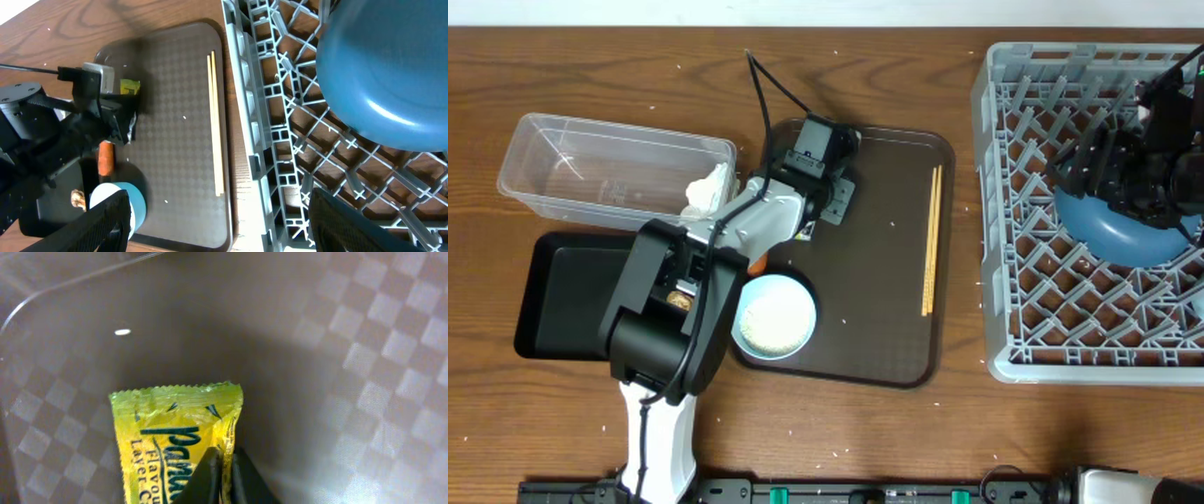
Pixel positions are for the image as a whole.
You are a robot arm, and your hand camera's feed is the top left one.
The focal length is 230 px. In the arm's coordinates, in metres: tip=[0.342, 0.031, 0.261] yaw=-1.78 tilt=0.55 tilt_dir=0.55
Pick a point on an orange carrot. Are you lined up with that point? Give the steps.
Orange carrot: at (104, 158)
Spot straight below the gripper: (291, 143)
Error right in the image ≈ -0.369 m
Error up in the image ≈ -0.049 m
Image right, in the arm's axes = (cos(yaw), sin(yaw)) = (cos(-1.78), sin(-1.78)) = (-0.208, -0.978)
Image up, in the arm's axes = (-sin(yaw), cos(yaw)) = (0.978, -0.208)
Move = error right × image right + error up × image up = -0.369 × (-0.208, -0.978) + (-0.049) × (0.978, -0.208) = (0.029, 0.371) m
New position = tip + move = (0.342, 0.031) + (0.029, 0.371) = (0.371, 0.402) m
Distance to move = √(0.029² + 0.371²) = 0.372 m
Lined up (within 0.02 m)? 0.372 ≥ 0.02, so no
